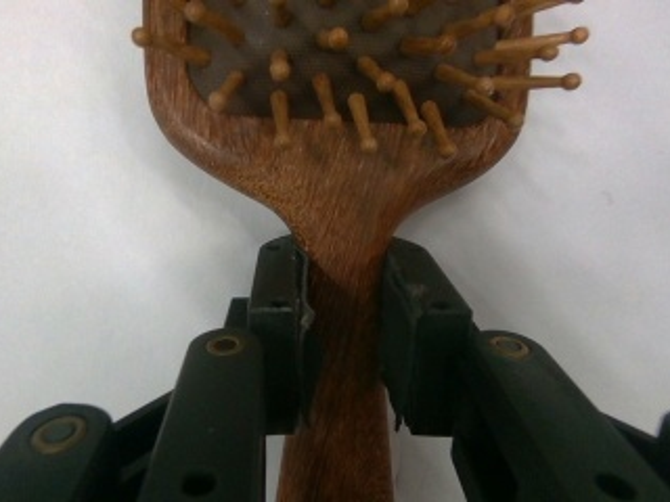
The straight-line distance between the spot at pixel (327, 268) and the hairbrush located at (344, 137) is 2.3 cm.
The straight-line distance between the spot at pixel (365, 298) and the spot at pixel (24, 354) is 8.0 cm.
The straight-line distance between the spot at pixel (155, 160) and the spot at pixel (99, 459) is 6.8 cm.
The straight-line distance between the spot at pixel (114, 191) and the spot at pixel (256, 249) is 3.5 cm.
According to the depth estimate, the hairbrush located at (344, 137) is 7.8 cm from the camera.
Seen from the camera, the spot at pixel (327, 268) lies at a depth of 8.3 cm.
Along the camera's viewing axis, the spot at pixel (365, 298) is 8.5 cm out.
